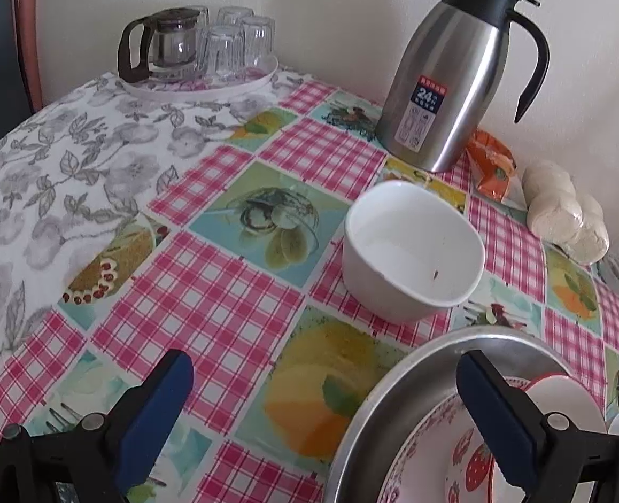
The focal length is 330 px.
- Work out which of pixel column 445, row 479 and pixel column 322, row 306 is closer to the camera.
- Pixel column 445, row 479.
- depth from camera for the smaller white bowl at column 410, row 252
Give it in centimeters.
- Around 30.2 cm.
- What's the camera depth reading for pixel column 558, row 348? Give it in centimeters.
- Around 26.8 cm.
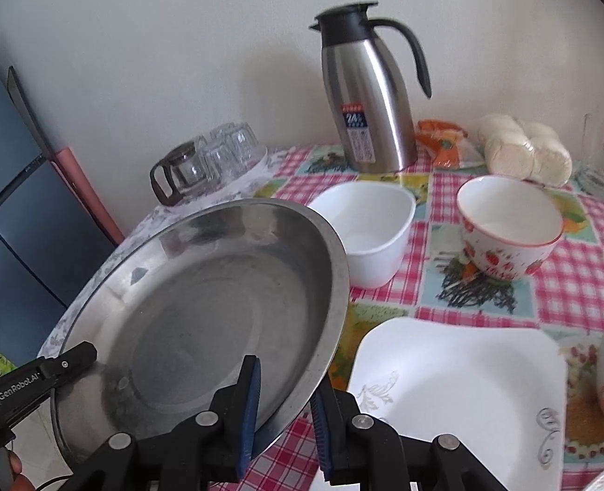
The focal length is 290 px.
- Work out which of the white square bowl at column 364, row 237 and the square white plate at column 462, row 405 is closer to the camera.
- The square white plate.
- depth from camera for the steel thermos jug at column 369, row 101
Give it in centimeters.
- Around 37.2 cm.
- What's the camera depth reading for pixel column 520, row 246? Give it in centimeters.
- Around 18.1 cm.
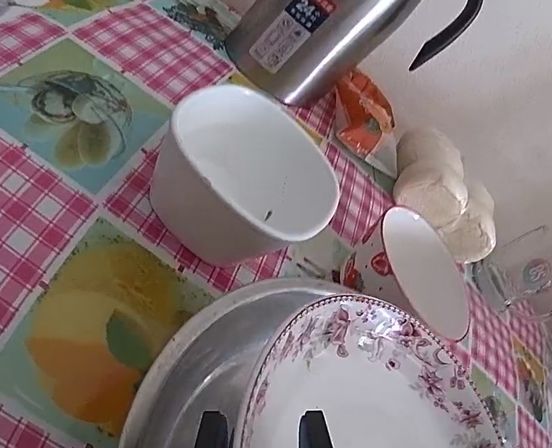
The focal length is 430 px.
- Work out which of pixel column 515, row 328 and the strawberry-patterned bowl at column 418, row 272 is closer to the camera.
- The strawberry-patterned bowl at column 418, row 272.
- depth from camera for the small white bowl at column 241, row 175
Give it in centimeters.
- Around 31.9 cm.
- What's the camera depth reading for pixel column 418, row 162? Give it in centimeters.
- Around 46.1 cm.
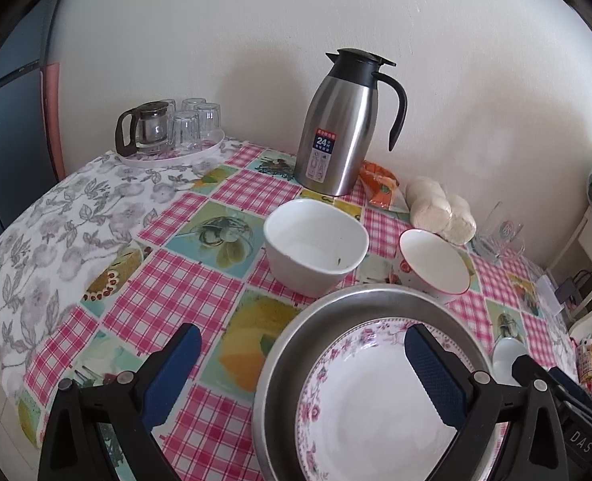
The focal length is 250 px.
- Work out which of the red-rimmed bowl at column 435, row 261 and pixel column 117, row 261 is closer to the camera.
- Pixel column 117, row 261.
- depth from camera for the metal pan at column 279, row 361
Give it in centimeters.
- Around 15.1 cm.
- What's the camera depth reading for the white bowl at column 317, row 245? Give it in centimeters.
- Around 32.9 cm.
